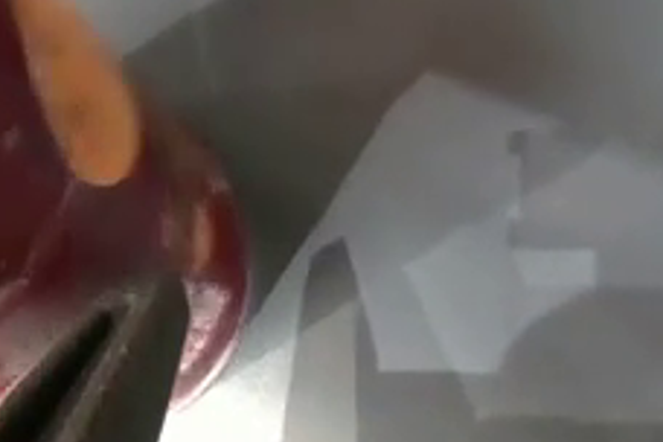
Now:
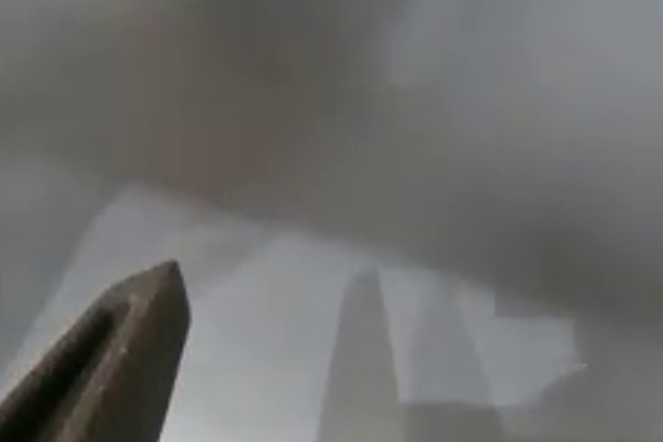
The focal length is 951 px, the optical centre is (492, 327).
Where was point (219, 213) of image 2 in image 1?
[532, 112]
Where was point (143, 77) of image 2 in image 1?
out of view
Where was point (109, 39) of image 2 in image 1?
out of view
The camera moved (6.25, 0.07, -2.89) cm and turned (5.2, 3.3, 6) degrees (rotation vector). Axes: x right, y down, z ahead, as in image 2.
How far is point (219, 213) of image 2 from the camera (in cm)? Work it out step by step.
Match in image 1: (532, 112)
Lens distortion: small
Corrected for the turn = (532, 112) rotated by (-5.2, -3.3, -6) degrees = (459, 201)
Shift in x = 459 - 219 = 240 px
Pixels from centre = 459 - 492 = -33 px
Depth = (focal length * move right - pixels from centre * move ahead) / shift = (951 * 6.25 - (-33) * (-2.89)) / 240 = (5943.75 - 95.37) / 240 = 5848.38 / 240 = 24.4 cm
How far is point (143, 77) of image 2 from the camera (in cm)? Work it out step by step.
Match in image 1: out of view, so can't triangulate
Estimated depth: about 25.4 cm
